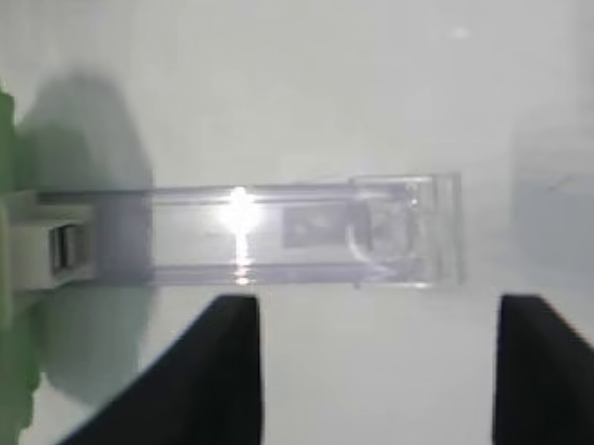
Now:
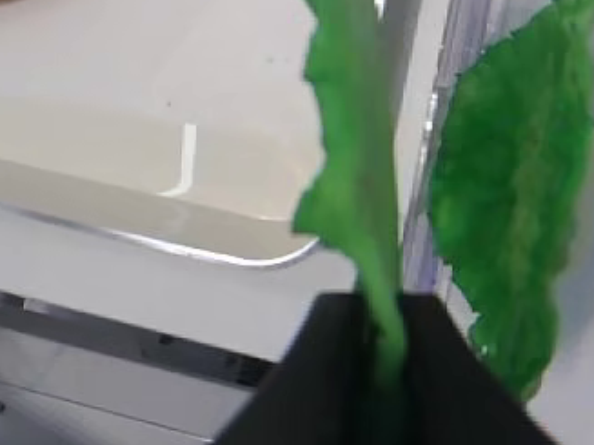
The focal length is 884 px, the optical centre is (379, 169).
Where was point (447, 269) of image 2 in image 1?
hidden
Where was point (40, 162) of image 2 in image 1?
out of view
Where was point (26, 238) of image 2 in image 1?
out of view
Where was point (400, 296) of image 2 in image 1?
on the gripper
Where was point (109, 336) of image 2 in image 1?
out of view
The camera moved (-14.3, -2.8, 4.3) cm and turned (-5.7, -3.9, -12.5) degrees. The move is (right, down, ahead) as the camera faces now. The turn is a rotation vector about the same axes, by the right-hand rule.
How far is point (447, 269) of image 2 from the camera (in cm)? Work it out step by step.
Match in image 1: hidden, so can't triangulate
Estimated depth ≈ 29.0 cm
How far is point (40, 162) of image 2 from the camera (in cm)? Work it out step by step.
Match in image 1: out of view, so can't triangulate
Estimated depth ≈ 31.0 cm
